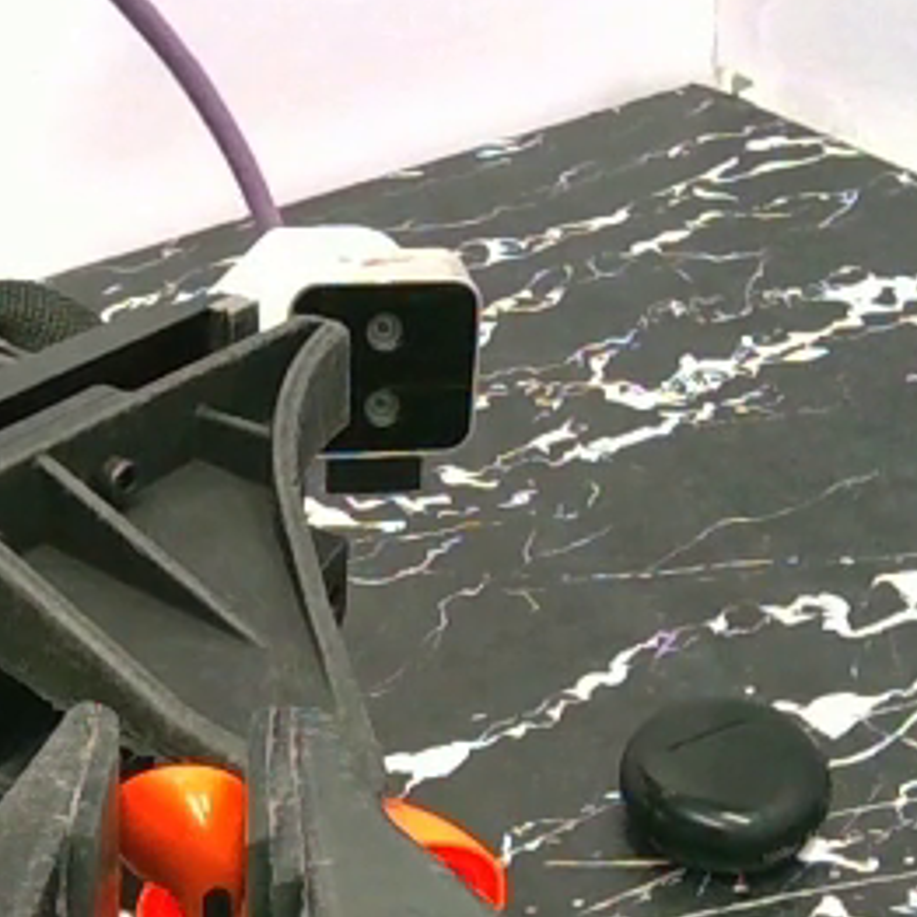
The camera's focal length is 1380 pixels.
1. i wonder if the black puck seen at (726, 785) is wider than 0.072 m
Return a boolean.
false
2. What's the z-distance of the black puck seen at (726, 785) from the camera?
32.5 cm
